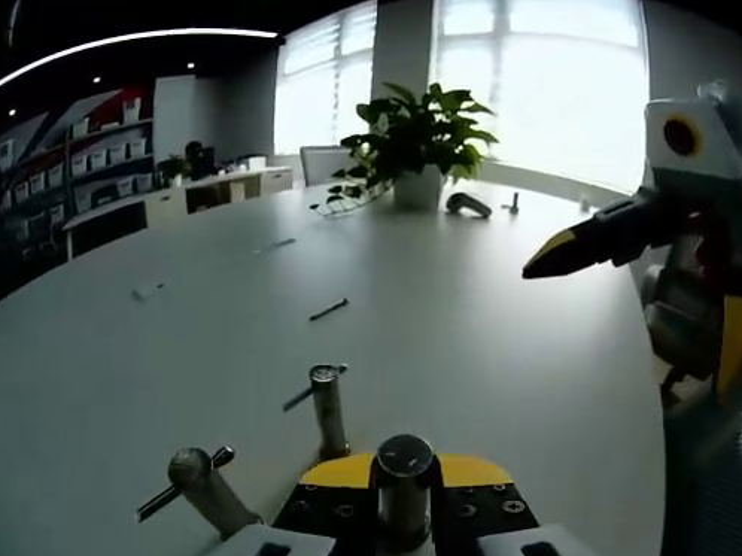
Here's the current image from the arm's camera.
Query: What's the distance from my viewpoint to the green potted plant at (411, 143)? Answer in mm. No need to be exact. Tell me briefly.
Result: About 715 millimetres.
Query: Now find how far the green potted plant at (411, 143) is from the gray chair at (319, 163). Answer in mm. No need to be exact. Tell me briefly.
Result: Roughly 1008 millimetres.
